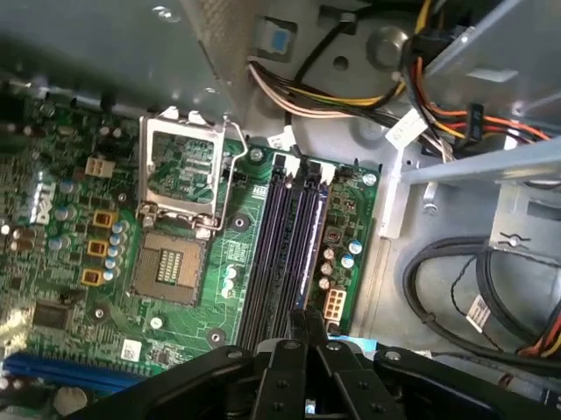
Depth of the spot at pixel (x=410, y=278) from the viewer? A rough figure will do. Tell me briefly. Answer: Roughly 0.23 metres from the viewpoint.
I'd like the distance from the camera to the spot at pixel (x=20, y=89). A rough figure will do. Tell me briefly. Answer: Maybe 0.21 metres.
Tell me the distance from the viewpoint to the spot at pixel (x=209, y=343). A rough figure will do. Tell me briefly. Answer: Roughly 0.22 metres.
Tell me if the spot at pixel (x=364, y=64) is beyond 0.45 metres from the camera. Answer: no
what depth is the spot at pixel (x=126, y=153) at
A rough figure will do. Tell me briefly. Answer: Approximately 0.21 metres.
For the log: distance between the spot at pixel (x=364, y=64) and the spot at pixel (x=410, y=278)? A rough figure will do. Tell me briefly. Answer: Close to 0.14 metres.
